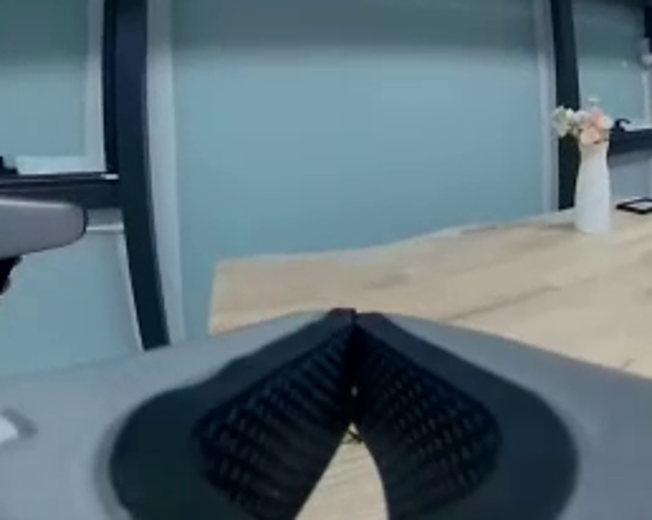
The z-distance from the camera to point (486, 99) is 143 centimeters.
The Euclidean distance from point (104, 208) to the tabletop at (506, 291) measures 116 centimeters.
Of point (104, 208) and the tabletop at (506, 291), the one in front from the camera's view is the tabletop at (506, 291).
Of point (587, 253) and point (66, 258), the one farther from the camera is point (66, 258).
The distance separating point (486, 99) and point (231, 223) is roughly 115 centimeters.
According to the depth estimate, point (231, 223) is 134 centimeters from the camera.
